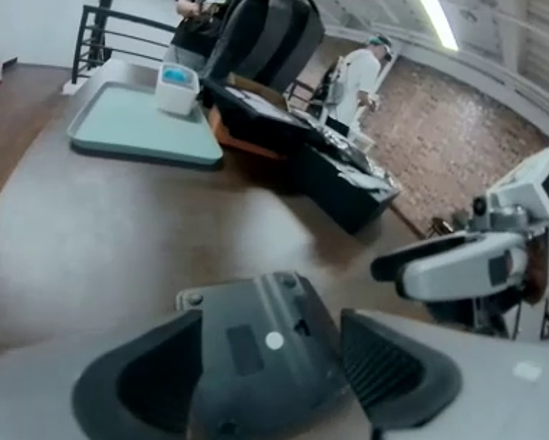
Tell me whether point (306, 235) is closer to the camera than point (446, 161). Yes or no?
yes
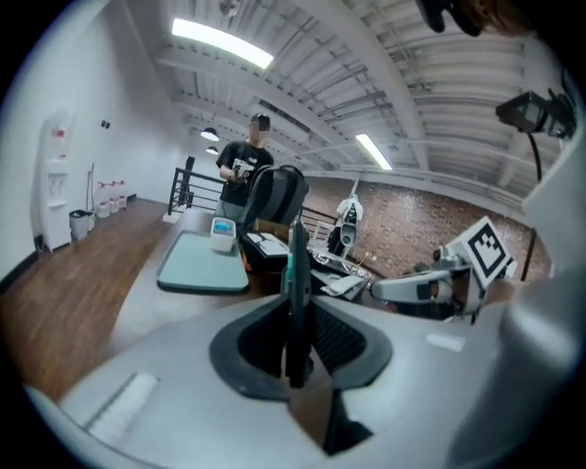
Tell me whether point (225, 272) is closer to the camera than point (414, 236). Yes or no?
yes
